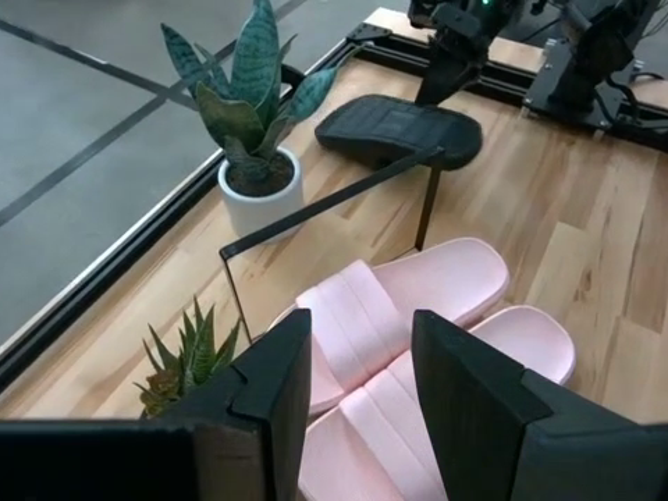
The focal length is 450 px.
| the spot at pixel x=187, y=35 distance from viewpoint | 2.63 m |
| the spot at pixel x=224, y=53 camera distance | 2.50 m |
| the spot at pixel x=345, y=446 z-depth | 0.34 m |
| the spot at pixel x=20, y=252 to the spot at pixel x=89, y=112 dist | 0.86 m |
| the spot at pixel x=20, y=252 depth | 1.70 m |
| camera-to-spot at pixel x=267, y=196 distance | 0.50 m |
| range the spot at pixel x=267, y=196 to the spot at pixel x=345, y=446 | 0.27 m |
